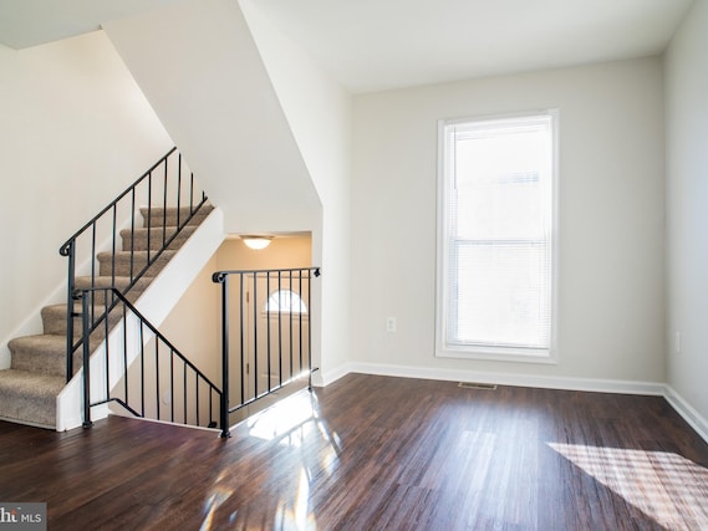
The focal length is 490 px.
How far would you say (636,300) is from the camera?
353 centimetres

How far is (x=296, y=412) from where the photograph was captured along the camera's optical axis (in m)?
3.06

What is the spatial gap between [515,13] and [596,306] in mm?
2131

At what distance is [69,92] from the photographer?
12.2 feet

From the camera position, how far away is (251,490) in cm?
200

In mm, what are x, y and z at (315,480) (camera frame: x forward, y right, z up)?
(2099, -166, -927)

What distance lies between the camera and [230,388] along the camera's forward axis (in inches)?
207

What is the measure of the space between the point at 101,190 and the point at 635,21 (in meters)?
4.03

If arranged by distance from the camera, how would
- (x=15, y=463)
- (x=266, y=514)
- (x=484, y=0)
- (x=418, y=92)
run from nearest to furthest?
(x=266, y=514)
(x=15, y=463)
(x=484, y=0)
(x=418, y=92)

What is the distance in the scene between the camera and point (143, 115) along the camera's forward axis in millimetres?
4428

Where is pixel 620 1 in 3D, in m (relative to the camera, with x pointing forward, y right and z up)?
(2.77, 1.52, 1.51)

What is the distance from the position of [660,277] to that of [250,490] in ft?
10.3

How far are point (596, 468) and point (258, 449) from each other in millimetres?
1618

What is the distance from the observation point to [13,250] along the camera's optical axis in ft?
10.9

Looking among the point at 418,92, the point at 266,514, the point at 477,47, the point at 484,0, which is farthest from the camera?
the point at 418,92

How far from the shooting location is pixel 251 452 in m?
2.41

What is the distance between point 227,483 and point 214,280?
3.22 ft

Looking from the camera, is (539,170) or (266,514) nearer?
(266,514)

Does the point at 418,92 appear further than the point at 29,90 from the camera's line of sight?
Yes

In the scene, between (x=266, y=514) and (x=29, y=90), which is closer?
(x=266, y=514)

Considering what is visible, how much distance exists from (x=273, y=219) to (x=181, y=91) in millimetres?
1143

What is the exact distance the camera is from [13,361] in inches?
128

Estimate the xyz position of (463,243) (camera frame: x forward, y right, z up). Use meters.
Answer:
(4.02, 0.91, 0.19)
